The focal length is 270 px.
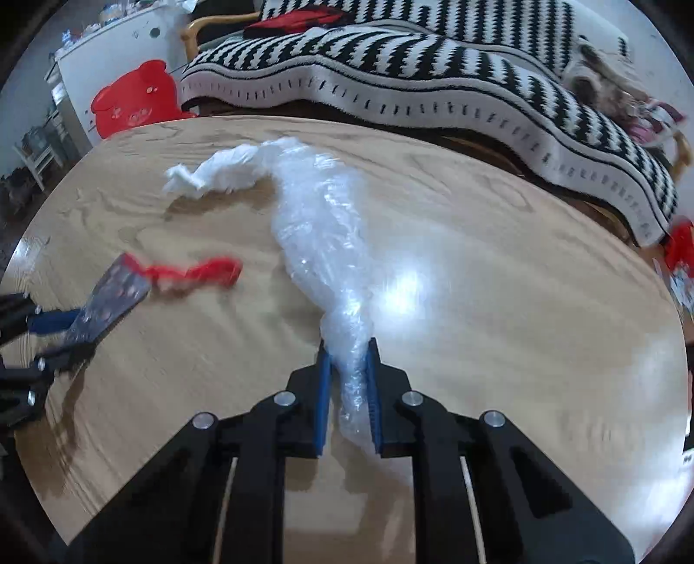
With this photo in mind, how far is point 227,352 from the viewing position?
0.128 m

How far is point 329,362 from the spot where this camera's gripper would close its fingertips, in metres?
0.023

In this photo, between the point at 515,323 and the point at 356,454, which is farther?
the point at 515,323

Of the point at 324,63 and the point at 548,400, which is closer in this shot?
the point at 548,400

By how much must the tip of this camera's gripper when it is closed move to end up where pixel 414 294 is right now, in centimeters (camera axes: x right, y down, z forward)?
(3.5, -3.1, 1.4)

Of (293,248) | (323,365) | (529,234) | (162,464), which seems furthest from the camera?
(529,234)

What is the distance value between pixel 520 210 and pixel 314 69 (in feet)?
1.865

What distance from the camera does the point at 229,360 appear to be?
0.126m

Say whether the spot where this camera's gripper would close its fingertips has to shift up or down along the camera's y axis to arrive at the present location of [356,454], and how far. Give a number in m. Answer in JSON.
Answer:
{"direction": "down", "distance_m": 0.040}

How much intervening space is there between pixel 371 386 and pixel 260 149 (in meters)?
0.164

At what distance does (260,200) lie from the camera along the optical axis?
0.183m

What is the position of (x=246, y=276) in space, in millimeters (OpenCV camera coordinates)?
(-61, -5, 151)

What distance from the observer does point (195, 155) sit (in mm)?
228

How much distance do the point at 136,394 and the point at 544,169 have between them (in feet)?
2.289

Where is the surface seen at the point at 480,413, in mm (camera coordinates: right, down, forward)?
(66, 64, 110)

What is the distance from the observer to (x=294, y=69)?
0.482 m

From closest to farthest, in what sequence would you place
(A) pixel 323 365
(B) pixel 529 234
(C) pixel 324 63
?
1. (A) pixel 323 365
2. (B) pixel 529 234
3. (C) pixel 324 63

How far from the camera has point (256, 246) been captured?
162mm

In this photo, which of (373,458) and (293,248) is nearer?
(373,458)

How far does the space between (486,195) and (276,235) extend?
0.164 metres

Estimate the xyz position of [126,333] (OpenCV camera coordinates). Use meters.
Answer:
(-0.149, 0.033, 0.131)

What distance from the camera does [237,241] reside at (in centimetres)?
16.5

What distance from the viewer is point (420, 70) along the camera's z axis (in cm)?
40.8

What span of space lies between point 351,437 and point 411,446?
0.166 ft

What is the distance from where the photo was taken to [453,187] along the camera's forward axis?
7.40 inches

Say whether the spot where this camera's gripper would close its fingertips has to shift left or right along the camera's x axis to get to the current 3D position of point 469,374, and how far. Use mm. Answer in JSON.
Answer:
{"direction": "right", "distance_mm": 61}

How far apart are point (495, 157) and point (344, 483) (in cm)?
63.0
